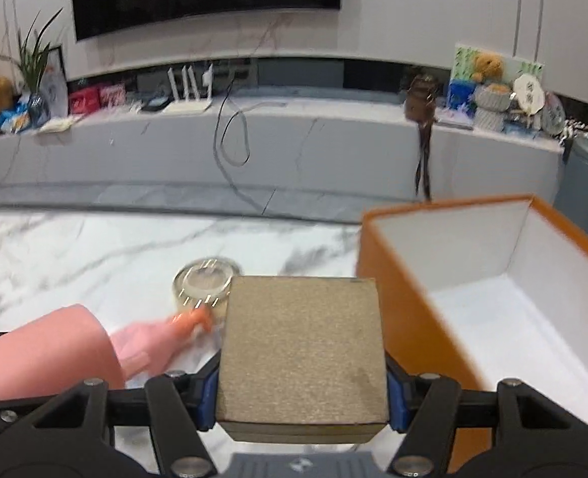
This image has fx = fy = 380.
Q1. How far is the orange bin at 536,302 from where the picture was taken? Roughly is fine.
A1. 0.4 metres

Q2. Is it the point at 55,35 or the gold-brown box at 305,358 that's farther from the camera?
A2. the point at 55,35

Q3. State how much farther from the camera the point at 366,64 is than the pink cup at 48,352. Roughly is fine.
A3. 1.3 metres

